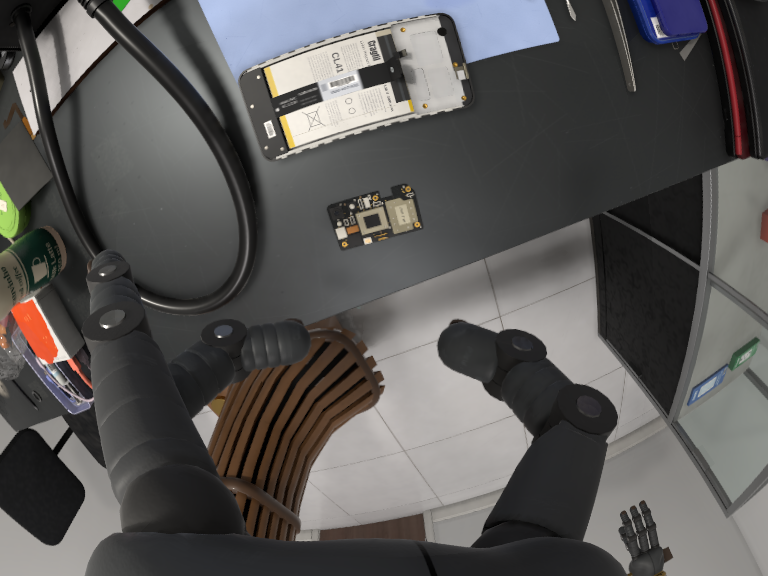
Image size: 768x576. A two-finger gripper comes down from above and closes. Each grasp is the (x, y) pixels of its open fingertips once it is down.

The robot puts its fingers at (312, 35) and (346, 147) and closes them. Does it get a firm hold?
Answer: Yes

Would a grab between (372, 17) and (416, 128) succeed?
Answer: Yes

